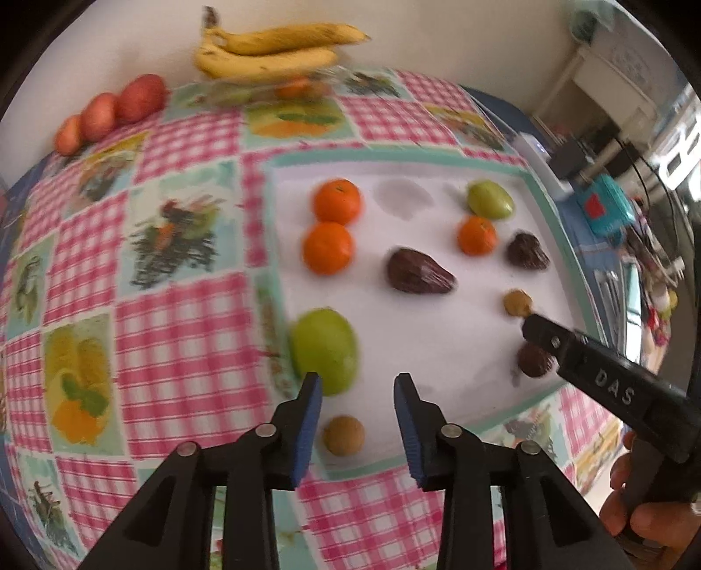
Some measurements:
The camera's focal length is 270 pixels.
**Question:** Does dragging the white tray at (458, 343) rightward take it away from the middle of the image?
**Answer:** Yes

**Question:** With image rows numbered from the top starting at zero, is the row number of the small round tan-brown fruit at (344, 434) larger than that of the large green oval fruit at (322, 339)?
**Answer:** Yes

